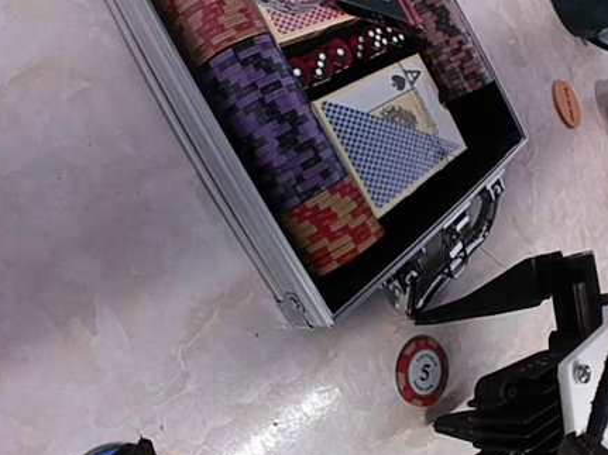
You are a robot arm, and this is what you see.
What distance separates the surface at (x=471, y=266) from the camera, in centimeters? No need to be exact. Answer: 31
The surface at (x=368, y=314) is how far from the camera, in centimeters? No need to be exact. Answer: 26
Work out which of the surface at (x=515, y=420) and the surface at (x=418, y=54) is closer to the camera. Answer: surface at (x=515, y=420)
From the camera, how far is the surface at (x=524, y=268), in centimeters? No need to be exact. Answer: 22
How far into the scene is the surface at (x=406, y=69), counting from the camera, in centimeters? No need to be exact. Answer: 27
Depth to the surface at (x=182, y=79), please. [centimeters] No need to be exact. Answer: 19
